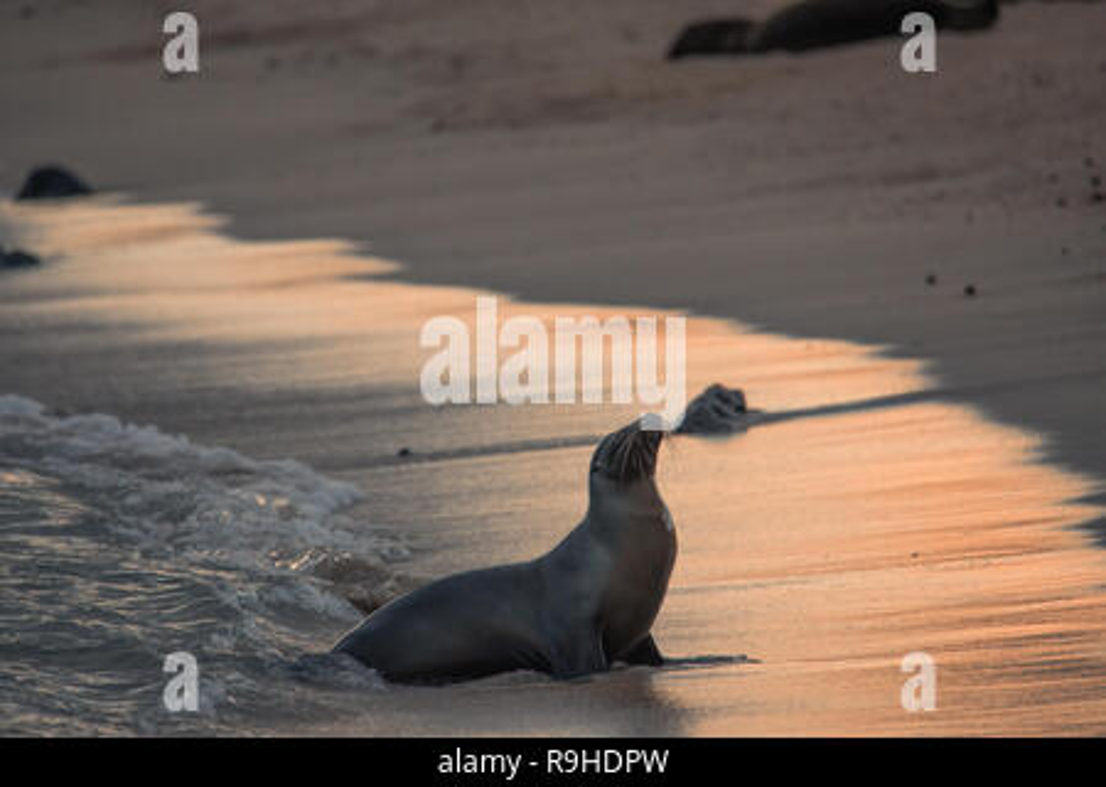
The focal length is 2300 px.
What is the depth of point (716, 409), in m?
10.453
